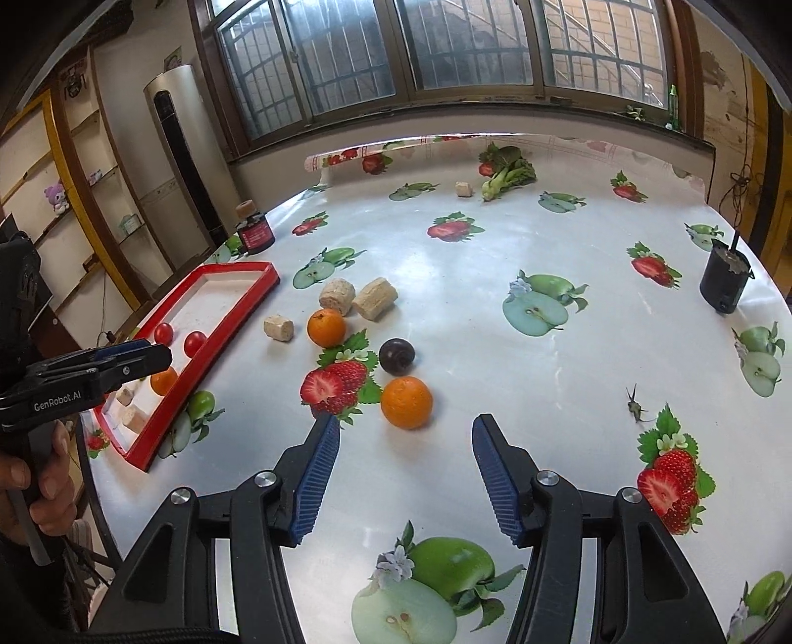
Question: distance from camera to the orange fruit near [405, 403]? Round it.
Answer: Approximately 7 inches.

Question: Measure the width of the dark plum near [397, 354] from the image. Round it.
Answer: Approximately 1 inch.

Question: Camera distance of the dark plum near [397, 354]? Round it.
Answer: Approximately 9 inches.

